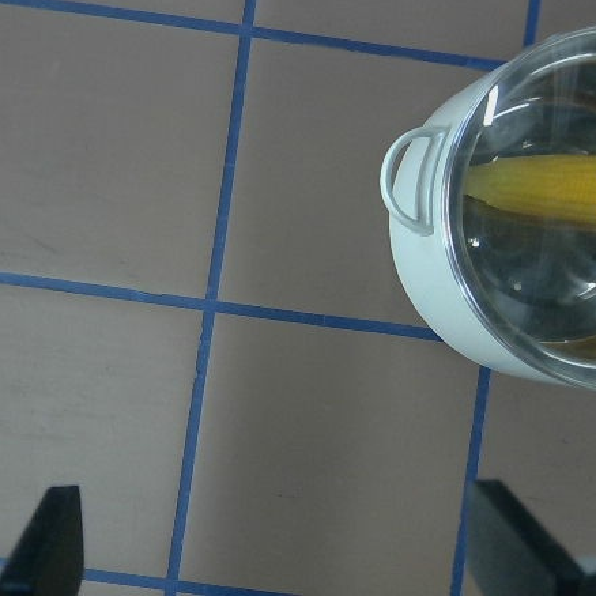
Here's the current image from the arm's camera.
Determine how far the end effector tips are from the corn at (557, 187).
A: 38.9 cm
B: 80.9 cm
Answer:
A
Gripper needs to face the pot at (517, 197). What's the shift across and up/down?
A: 20.7 cm to the right and 7.9 cm down
B: 20.7 cm to the right and 7.9 cm up
C: 20.7 cm to the left and 7.9 cm down
D: 20.7 cm to the left and 7.9 cm up
Answer:
B
gripper pushed 18 cm where it points... still short of the pot at (517, 197)?
A: No
B: Yes
Answer:
B
